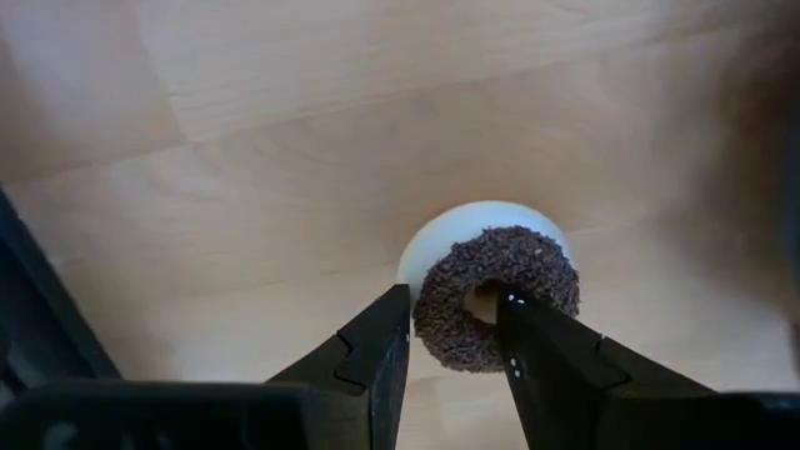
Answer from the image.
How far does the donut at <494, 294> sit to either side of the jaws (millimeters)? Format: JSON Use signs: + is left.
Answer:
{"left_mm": -13}
